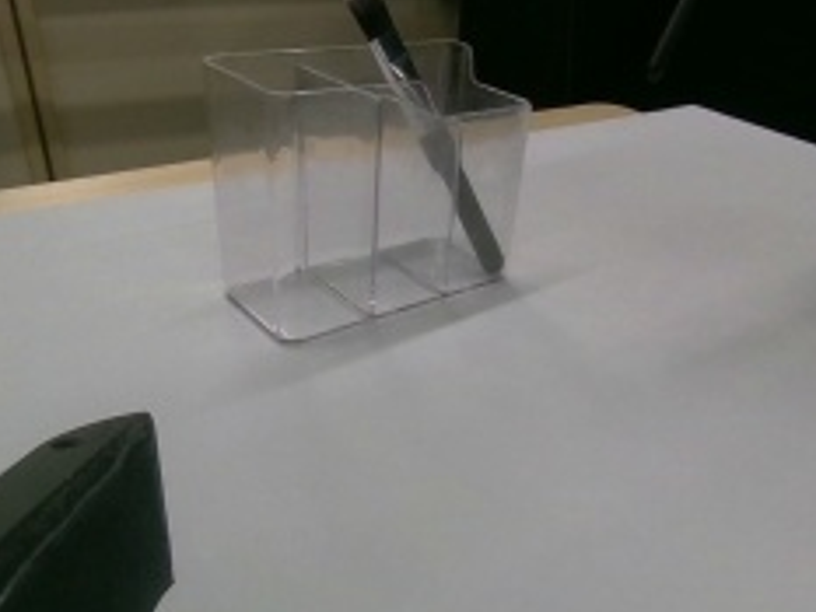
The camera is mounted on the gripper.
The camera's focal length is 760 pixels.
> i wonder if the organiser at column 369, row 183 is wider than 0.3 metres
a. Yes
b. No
b. No
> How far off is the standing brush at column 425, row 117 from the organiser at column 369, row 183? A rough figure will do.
0.03 metres
